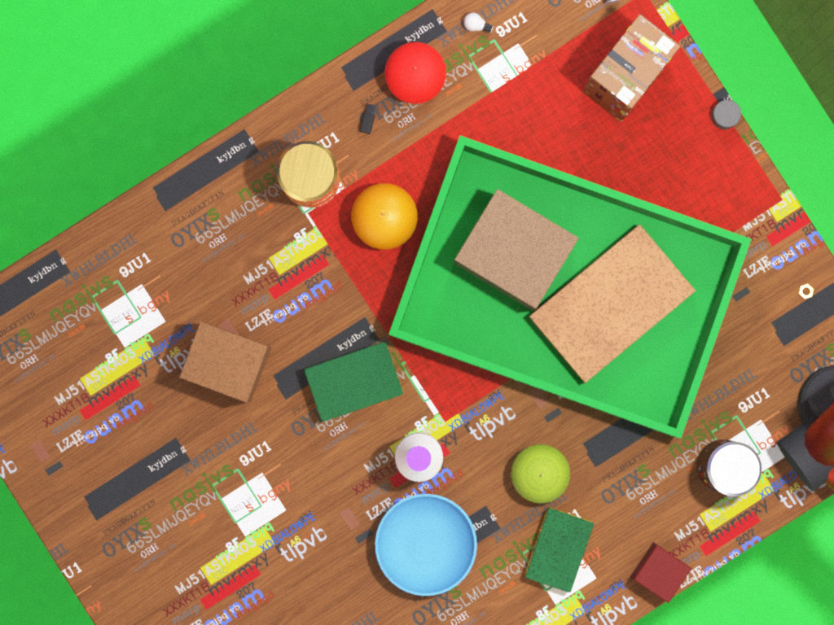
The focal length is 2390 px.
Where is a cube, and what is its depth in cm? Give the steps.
Position in the image: (660, 572)
Edges: (642, 560), (680, 585)
Size in the image = √((680 − 642)² + (585 − 560)²) = 45 px
Physical size ≈ 5.6 cm
Depth = focal length × physical size / size in the image = 2390 × 5.6 / 45 = 297.4 cm
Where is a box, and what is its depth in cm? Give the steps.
Position in the image: (225, 362)
Edges: (190, 349), (260, 375)
Size in the image = √((260 − 190)² + (375 − 349)²) = 75 px
Physical size ≈ 9.2 cm
Depth = focal length × physical size / size in the image = 2390 × 9.2 / 75 = 293.2 cm
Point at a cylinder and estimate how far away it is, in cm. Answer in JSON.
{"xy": [726, 114], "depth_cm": 298.0}
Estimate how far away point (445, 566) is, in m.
2.989
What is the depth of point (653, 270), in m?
2.970
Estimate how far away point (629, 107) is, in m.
2.866
